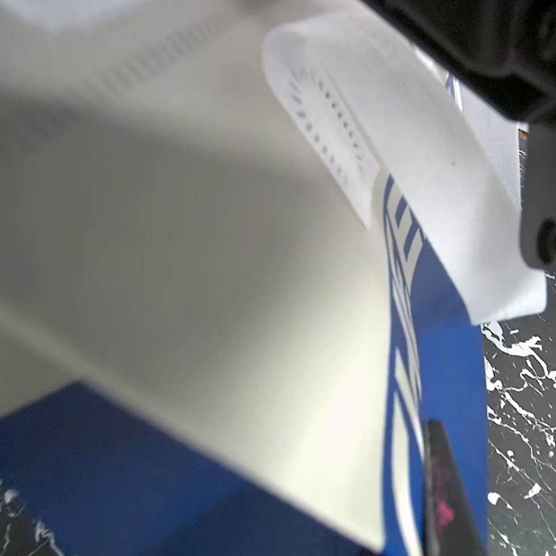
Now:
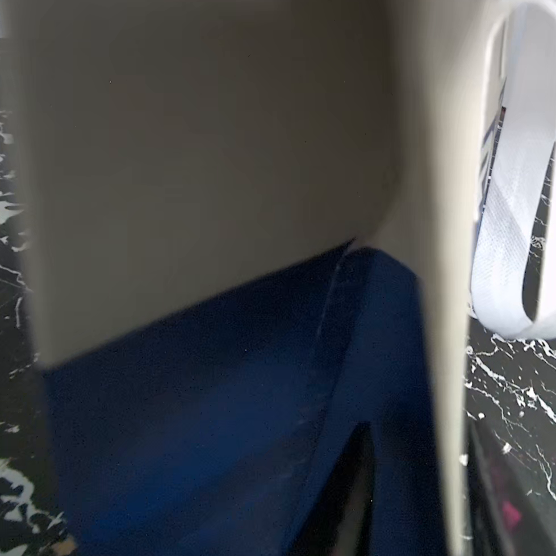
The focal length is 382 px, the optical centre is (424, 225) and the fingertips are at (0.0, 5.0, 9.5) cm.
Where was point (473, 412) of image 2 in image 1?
[501, 446]
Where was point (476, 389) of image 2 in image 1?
[505, 426]
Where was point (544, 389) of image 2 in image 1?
out of view
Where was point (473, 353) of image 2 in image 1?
[502, 386]
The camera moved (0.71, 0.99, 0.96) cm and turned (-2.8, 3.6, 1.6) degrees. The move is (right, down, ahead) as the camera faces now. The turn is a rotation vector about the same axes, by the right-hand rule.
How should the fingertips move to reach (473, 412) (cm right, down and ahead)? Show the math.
Same point in image 1: (501, 446)
Lens distortion: small
Without the rotation = (501, 446) rotated by (2.8, -3.6, -1.6) degrees = (480, 418)
Parallax in x = 480 - 473 = 7 px, too small to triangulate
Depth by eye: about 26.7 cm
Right of the camera: about 3.4 cm
Down from the camera: about 12.2 cm
Offset = (right, down, depth) - fingertips = (3.4, 12.2, 26.7) - (0.0, 5.0, 9.5) = (3.4, 7.2, 17.2) cm
Would the fingertips close on that exact spot? no
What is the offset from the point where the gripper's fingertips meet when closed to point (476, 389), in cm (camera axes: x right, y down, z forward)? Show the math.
Same point in image 1: (505, 426)
Lens distortion: small, but non-square pixels can throw off triangulation
Depth by eye: about 27.9 cm
Right of the camera: about 3.8 cm
Down from the camera: about 11.3 cm
Offset = (right, down, depth) - fingertips = (3.8, 11.3, 27.9) - (0.0, 5.0, 9.5) = (3.8, 6.3, 18.4) cm
Would the fingertips close on that exact spot? no
